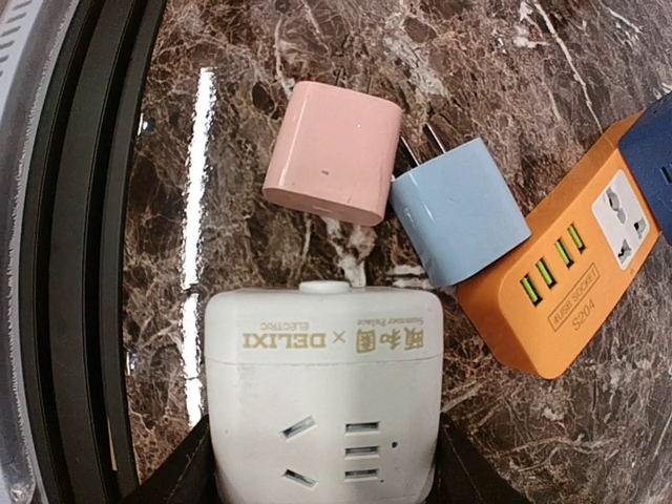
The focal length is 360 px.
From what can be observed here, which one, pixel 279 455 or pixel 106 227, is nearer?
pixel 279 455

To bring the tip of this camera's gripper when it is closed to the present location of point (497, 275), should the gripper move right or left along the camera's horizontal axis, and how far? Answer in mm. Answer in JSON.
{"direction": "right", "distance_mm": 59}

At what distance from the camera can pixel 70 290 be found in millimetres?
127

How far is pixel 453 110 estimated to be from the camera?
149 mm

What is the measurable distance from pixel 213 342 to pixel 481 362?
0.12 meters

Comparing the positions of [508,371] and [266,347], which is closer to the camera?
[266,347]

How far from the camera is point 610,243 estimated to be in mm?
118

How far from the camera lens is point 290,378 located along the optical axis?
0.07m

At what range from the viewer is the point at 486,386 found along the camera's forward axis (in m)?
0.14

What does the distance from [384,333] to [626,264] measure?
0.12 metres

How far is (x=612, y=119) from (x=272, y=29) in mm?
201

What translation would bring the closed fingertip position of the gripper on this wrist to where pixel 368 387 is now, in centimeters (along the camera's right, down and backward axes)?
(0.9, -2.2, 1.9)

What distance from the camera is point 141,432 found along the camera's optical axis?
0.412 ft

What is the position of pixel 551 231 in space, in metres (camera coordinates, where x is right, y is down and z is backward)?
(0.083, -0.008, -0.115)

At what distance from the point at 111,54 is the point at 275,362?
0.17 meters

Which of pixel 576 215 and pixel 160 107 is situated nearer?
pixel 576 215

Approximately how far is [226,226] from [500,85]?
147mm

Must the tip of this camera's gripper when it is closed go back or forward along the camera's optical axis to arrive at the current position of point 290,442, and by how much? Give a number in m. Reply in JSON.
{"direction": "back", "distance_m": 0.021}

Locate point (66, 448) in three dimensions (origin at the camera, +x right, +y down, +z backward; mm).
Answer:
(-121, 91, -120)

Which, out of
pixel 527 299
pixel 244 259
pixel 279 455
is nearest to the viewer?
pixel 279 455

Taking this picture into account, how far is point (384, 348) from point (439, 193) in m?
0.06

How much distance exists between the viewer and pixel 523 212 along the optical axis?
148 millimetres

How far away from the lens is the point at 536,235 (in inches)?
4.71

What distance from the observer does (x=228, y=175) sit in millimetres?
138

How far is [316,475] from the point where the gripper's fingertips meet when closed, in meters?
0.02

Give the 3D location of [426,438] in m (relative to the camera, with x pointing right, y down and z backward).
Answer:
(0.024, 0.044, -0.076)

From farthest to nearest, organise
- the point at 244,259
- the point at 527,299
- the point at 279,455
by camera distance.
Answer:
1. the point at 244,259
2. the point at 527,299
3. the point at 279,455
